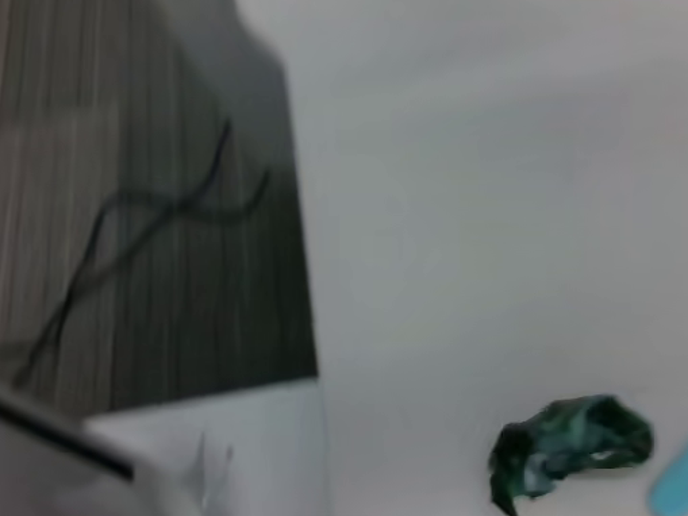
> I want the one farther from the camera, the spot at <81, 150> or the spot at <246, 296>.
the spot at <81, 150>
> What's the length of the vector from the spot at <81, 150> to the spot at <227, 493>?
0.9 m
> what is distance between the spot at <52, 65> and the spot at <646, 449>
1.6 m
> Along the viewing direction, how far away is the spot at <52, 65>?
1.6 m
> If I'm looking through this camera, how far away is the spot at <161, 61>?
1.6 m
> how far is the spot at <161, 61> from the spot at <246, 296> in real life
0.6 m
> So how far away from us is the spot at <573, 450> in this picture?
0.3 m
